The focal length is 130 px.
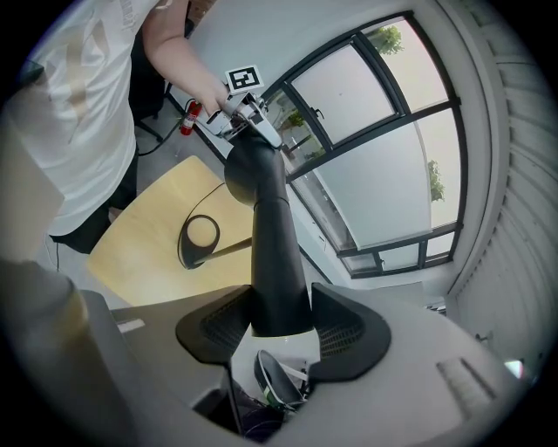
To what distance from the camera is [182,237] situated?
1.351ft

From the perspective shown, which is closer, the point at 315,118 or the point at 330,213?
the point at 315,118

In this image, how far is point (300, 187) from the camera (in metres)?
1.772

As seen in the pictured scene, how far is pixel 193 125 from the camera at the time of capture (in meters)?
1.240

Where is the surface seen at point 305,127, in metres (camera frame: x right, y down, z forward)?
(0.269, -1.003, 1.235)

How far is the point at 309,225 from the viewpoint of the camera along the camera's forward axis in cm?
183.8

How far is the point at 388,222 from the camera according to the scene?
1579 millimetres

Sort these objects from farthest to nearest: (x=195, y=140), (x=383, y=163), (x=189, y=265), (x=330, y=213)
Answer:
1. (x=330, y=213)
2. (x=195, y=140)
3. (x=383, y=163)
4. (x=189, y=265)

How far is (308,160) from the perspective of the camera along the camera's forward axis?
4.864 ft

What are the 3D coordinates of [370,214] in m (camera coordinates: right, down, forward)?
(1.251, -0.093, 1.616)

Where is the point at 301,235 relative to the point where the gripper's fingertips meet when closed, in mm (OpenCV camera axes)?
(307, 153, 1781)

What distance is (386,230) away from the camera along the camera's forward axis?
1.673 meters

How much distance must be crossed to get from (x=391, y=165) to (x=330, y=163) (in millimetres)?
691

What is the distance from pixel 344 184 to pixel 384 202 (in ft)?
1.920

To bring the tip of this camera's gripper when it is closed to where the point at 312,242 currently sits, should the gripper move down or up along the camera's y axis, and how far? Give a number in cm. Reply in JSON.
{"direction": "down", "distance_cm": 26.1}

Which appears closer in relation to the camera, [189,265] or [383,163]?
[189,265]

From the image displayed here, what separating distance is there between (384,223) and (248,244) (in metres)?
2.124

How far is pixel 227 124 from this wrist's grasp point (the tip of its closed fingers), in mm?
300

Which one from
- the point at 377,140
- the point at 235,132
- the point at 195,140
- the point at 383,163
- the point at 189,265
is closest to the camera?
the point at 235,132

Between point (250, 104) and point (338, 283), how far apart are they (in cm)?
302.7

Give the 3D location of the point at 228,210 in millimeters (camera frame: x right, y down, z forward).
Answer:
(-241, -48, 591)

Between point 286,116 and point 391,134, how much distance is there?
1.101 metres

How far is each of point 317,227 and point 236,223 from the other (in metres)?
1.611

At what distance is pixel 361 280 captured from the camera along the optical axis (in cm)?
244.0

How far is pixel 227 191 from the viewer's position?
61.4 cm

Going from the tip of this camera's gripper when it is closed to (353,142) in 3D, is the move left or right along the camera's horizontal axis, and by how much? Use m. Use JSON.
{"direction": "right", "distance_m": 0.720}

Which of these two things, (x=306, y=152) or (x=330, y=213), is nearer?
(x=306, y=152)
